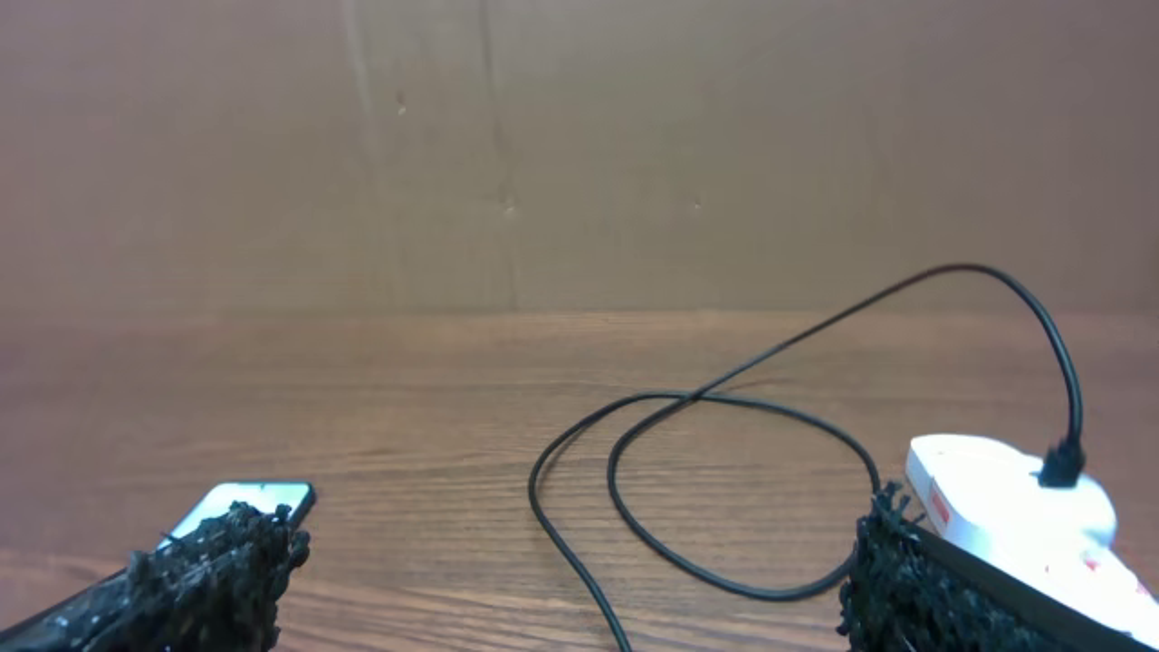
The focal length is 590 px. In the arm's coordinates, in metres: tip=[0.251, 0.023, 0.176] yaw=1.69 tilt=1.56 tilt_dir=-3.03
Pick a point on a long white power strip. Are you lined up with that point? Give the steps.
Long white power strip: at (1033, 527)
Going straight down, the gripper lands: below the picture
Gap right in the picture ≈ 0.199 m
Gap up in the picture ≈ 0.127 m
Picture right, in the arm's axes = (cos(yaw), sin(yaw)) = (cos(1.69), sin(1.69)) = (-0.119, 0.993)
Picture up, in the arm's axes = (-sin(yaw), cos(yaw)) = (-0.993, -0.119)
Move = gap right × picture right + gap up × picture up = 0.199 × (-0.119, 0.993) + 0.127 × (-0.993, -0.119) = (-0.150, 0.182) m
New position = tip + move = (0.251, 0.023) + (-0.150, 0.182) = (0.101, 0.205) m
Length of the move = √((-0.150)² + 0.182²) = 0.236 m
Lined up (within 0.02 m)? 0.236 ≥ 0.02, so no
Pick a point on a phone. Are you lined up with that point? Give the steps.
Phone: at (287, 491)
Going straight down, the gripper lands: below the picture
Gap right in the picture ≈ -0.205 m
Gap up in the picture ≈ 0.235 m
Picture right, in the arm's axes = (cos(yaw), sin(yaw)) = (cos(1.69), sin(1.69)) = (-0.119, 0.993)
Picture up, in the arm's axes = (-sin(yaw), cos(yaw)) = (-0.993, -0.119)
Move = gap right × picture right + gap up × picture up = -0.205 × (-0.119, 0.993) + 0.235 × (-0.993, -0.119) = (-0.209, -0.232) m
New position = tip + move = (0.251, 0.023) + (-0.209, -0.232) = (0.042, -0.209) m
Length of the move = √((-0.209)² + (-0.232)²) = 0.312 m
Lined up (within 0.02 m)? 0.312 ≥ 0.02, so no
